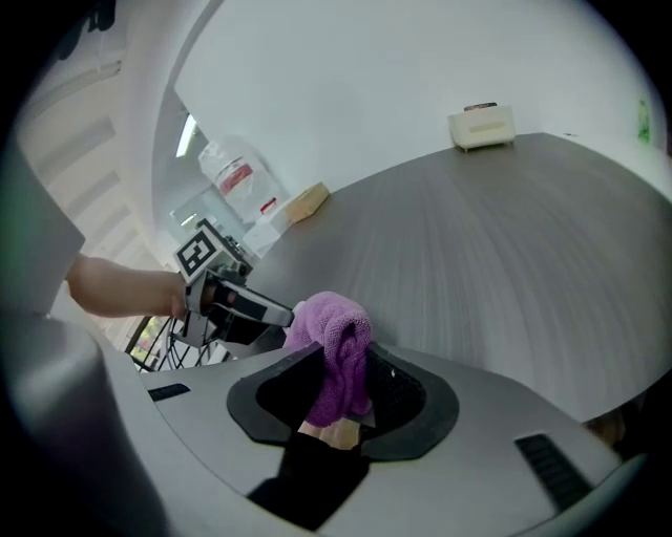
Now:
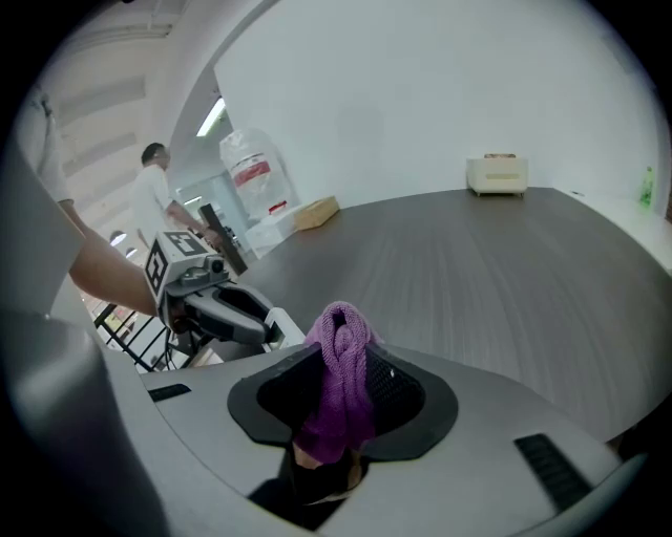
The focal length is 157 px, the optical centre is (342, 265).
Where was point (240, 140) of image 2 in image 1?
[217, 149]
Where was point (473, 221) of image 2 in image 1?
[462, 179]
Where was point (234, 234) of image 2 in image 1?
[236, 241]
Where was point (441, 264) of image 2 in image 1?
[432, 229]
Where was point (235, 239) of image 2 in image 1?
[239, 246]
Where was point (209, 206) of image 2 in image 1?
[205, 220]
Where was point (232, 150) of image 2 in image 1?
[212, 161]
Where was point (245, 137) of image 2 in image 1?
[221, 146]
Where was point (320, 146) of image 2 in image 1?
[296, 135]
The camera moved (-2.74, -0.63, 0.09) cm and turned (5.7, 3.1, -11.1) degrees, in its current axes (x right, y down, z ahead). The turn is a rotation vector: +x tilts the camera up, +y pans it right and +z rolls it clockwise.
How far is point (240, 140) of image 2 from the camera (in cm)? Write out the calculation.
Same point in image 1: (217, 149)
Lens distortion: too large to triangulate
Estimated depth ≈ 54.4 cm
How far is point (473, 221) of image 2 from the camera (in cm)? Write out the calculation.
Same point in image 1: (462, 179)
Lens distortion: too large to triangulate
Estimated depth ≈ 31.2 cm
